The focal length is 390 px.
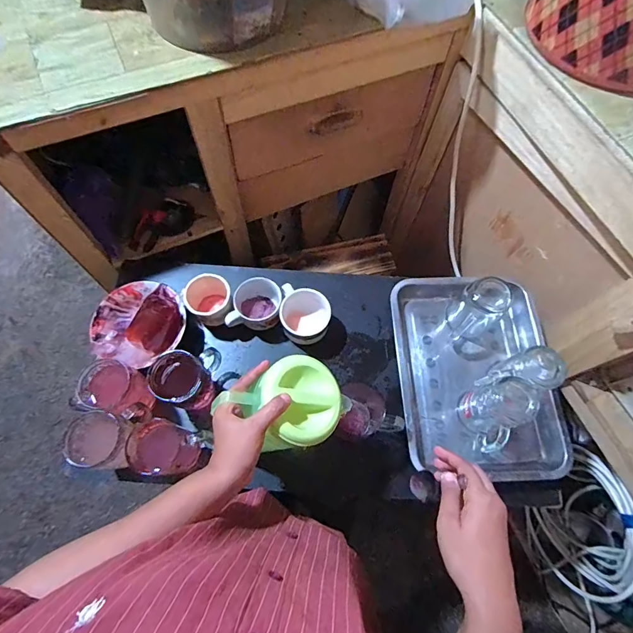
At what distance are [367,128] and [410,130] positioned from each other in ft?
0.36

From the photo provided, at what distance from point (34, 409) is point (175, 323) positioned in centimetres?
120.2

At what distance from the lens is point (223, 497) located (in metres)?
0.42

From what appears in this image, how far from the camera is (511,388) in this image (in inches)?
23.01

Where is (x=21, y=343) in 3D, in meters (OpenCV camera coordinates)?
(-1.169, 0.108, 1.550)

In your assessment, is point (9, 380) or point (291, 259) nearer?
point (291, 259)

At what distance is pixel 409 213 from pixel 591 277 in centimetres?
51.0

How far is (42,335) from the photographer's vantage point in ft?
5.11

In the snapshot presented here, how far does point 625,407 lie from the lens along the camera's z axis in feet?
2.36

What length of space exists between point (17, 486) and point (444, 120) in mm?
1714

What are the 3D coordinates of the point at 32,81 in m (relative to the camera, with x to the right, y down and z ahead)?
(-0.395, -0.326, 0.544)

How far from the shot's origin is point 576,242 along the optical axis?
670 mm

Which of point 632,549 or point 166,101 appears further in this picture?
point 632,549

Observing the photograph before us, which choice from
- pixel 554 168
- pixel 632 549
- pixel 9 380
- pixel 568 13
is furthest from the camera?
pixel 9 380

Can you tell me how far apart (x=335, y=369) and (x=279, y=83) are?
47.7cm

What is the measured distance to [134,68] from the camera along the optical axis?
0.56m

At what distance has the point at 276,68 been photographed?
1.935ft

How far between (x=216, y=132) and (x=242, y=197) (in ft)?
0.71

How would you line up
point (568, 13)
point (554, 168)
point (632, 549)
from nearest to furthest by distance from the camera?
1. point (568, 13)
2. point (554, 168)
3. point (632, 549)

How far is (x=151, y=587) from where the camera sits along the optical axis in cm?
26.6

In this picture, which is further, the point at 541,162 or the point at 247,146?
the point at 247,146

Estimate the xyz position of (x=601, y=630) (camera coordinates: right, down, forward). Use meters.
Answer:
(0.768, 0.846, 1.056)

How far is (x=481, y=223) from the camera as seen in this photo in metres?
0.85
